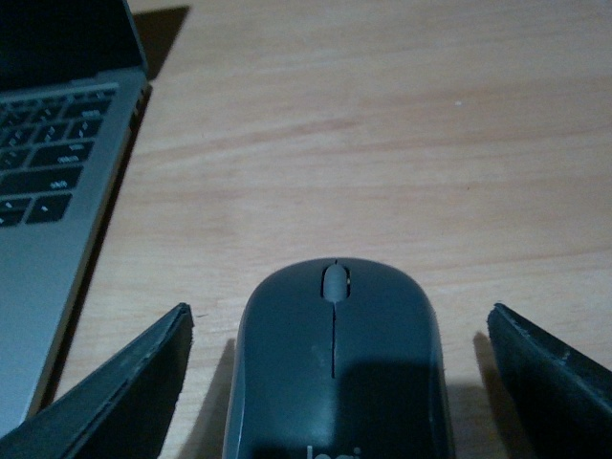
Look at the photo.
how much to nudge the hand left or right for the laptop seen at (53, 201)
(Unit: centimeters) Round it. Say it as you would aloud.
left: twelve centimetres
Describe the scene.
A dark computer mouse sits on a light wooden surface between two dark gripper fingers. Part of an open laptop with black keys is visible on the left. The rest of the surface is mostly clear.
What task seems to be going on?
The gripper seems to be lining up to grasp a computer mouse.
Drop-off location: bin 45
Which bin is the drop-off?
Bin 45
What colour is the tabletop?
The tabletop is light brown.
